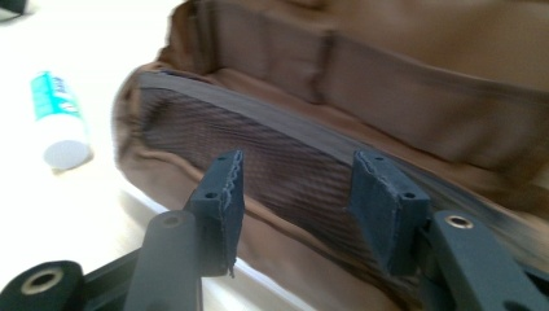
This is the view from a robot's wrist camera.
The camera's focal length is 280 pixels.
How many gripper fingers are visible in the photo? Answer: Two gripper fingers are visible.
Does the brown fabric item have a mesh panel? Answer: Yes, it does.
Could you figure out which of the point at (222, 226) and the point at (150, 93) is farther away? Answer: the point at (150, 93)
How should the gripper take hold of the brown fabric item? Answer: It should pinch a fold or edge of the fabric firmly and lift slowly, since the material is soft and may sag.
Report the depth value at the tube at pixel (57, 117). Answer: around 18.0 cm
